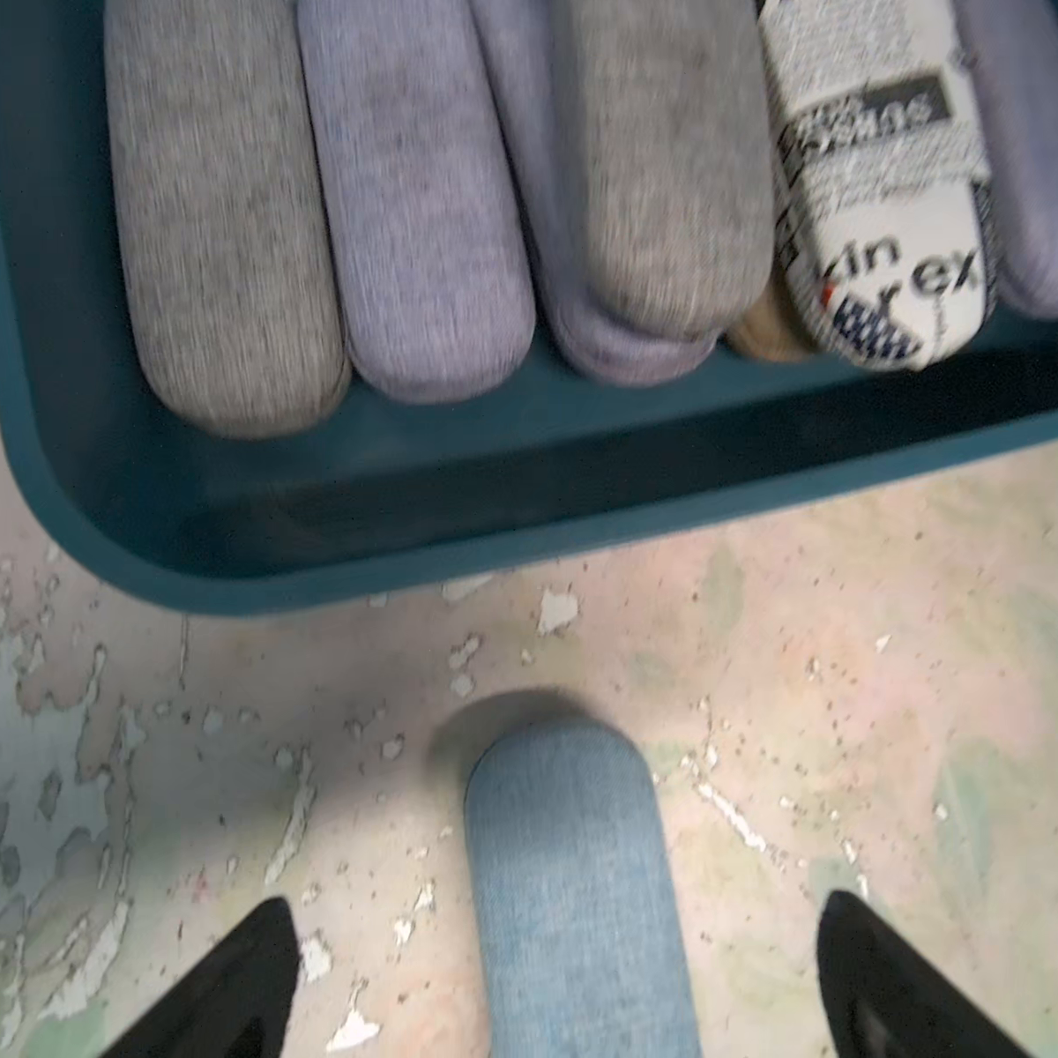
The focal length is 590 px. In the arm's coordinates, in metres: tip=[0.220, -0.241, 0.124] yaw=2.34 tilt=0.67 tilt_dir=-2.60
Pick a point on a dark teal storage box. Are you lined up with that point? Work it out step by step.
Dark teal storage box: pixel (402, 497)
Going straight down, the gripper lands at: (511, 793)
Offset right in the image ≈ -0.037 m
Offset up in the image ≈ 0.089 m
Image right, in the arm's axes = (cos(yaw), sin(yaw)) = (cos(2.34), sin(2.34)) = (-0.696, 0.718)
Image up, in the arm's axes = (-sin(yaw), cos(yaw)) = (-0.718, -0.696)
Move = offset right × image right + offset up × image up = -0.037 × (-0.696, 0.718) + 0.089 × (-0.718, -0.696) = (-0.038, -0.089) m
Target = tip + move = (0.220, -0.241) + (-0.038, -0.089) = (0.182, -0.330) m
Distance to move = √((-0.038)² + (-0.089)²) = 0.097 m
Lined up (within 0.02 m)? 0.097 ≥ 0.02, so no
